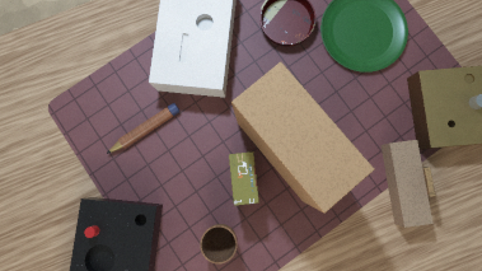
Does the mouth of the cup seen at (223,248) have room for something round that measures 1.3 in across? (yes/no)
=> Yes.
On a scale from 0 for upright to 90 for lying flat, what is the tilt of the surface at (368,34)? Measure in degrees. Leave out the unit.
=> 90
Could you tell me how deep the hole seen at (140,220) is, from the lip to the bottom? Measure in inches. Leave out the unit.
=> 1.0
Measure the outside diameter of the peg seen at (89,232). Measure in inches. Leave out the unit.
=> 0.6
